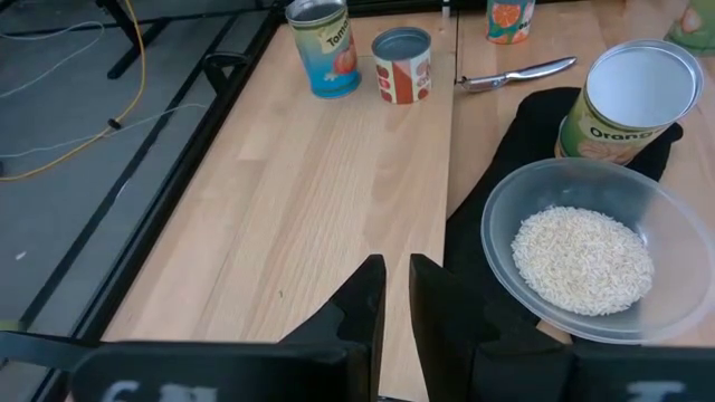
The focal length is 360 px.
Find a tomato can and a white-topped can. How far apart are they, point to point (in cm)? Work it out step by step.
Tomato can: at (316, 17), depth ~ 40.4 cm
White-topped can: at (641, 89), depth ~ 25.2 cm
Gap in the image plane ~ 27.9 cm
Depth gap = 40.4 - 25.2 = 15.2 cm
Total distance = sqrt(gap in the image plane**2 + depth gap**2) = sqrt(27.9**2 + 15.2**2) = 31.8 cm
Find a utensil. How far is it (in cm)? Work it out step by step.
Location: (480, 84)
Opposite edges: (462, 85), (570, 66)
Span in the image = sqrt((570 - 462)**2 + (85 - 66)**2) = 110 px
Physical span ~ 14.5 cm
Distance = focal length * physical span / span in the image = 360 * 14.5 / 110 = 47.5 cm
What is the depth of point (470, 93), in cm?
47.9
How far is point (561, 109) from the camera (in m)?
0.394
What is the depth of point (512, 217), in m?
0.319
